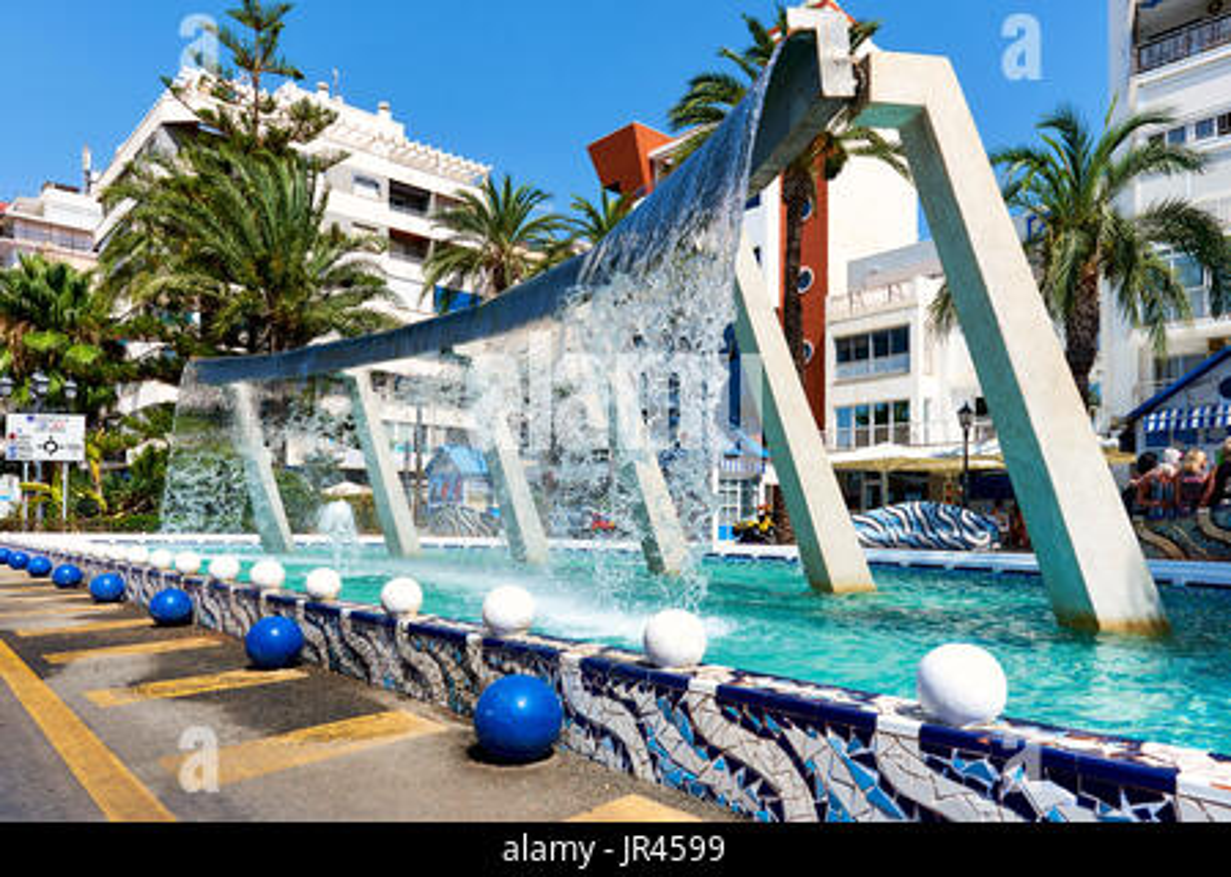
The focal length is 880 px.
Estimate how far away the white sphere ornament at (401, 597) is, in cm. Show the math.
Edge pixels: (380, 597), (423, 597)
Real size ≈ 30.5 cm
Apparent size = 423 - 380 = 43 px
Depth = focal length · real size / apparent size = 880 · 30.5 / 43 = 624.2 cm
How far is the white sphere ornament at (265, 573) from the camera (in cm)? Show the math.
Edge pixels: (249, 573), (285, 573)
Real size ≈ 34.6 cm
Apparent size = 285 - 249 = 36 px
Depth = focal length · real size / apparent size = 880 · 34.6 / 36 = 845.8 cm
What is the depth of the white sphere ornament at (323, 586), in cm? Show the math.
Edge pixels: (304, 584), (341, 584)
Real size ≈ 30.5 cm
Apparent size = 341 - 304 = 37 px
Depth = focal length · real size / apparent size = 880 · 30.5 / 37 = 725.4 cm
